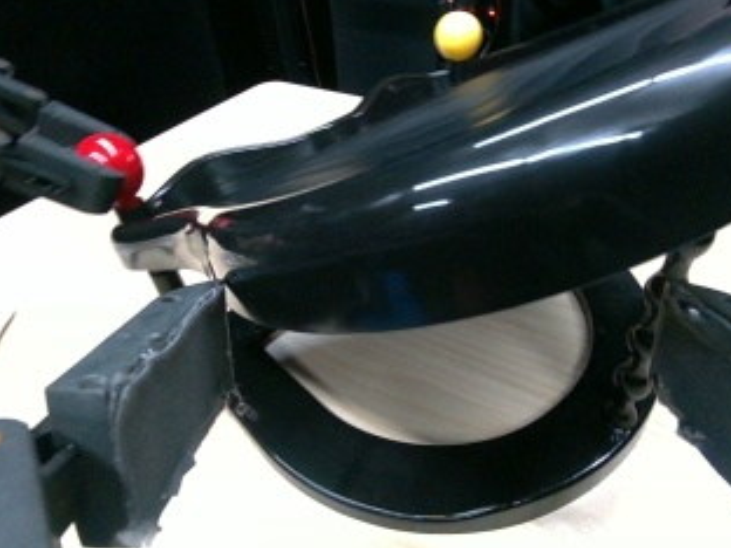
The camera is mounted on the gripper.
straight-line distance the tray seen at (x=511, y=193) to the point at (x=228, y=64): 166 centimeters
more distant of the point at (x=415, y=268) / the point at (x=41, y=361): The point at (x=41, y=361)
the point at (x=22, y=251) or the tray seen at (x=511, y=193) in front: The tray seen at (x=511, y=193)
